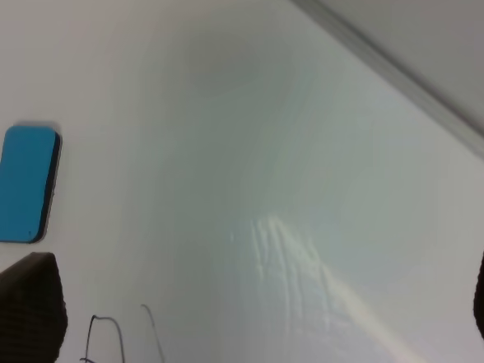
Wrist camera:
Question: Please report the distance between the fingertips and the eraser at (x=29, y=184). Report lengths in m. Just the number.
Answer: 0.420

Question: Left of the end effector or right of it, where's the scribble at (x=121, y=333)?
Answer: left

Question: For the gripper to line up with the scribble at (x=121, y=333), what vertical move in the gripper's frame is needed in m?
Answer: down by 0.226

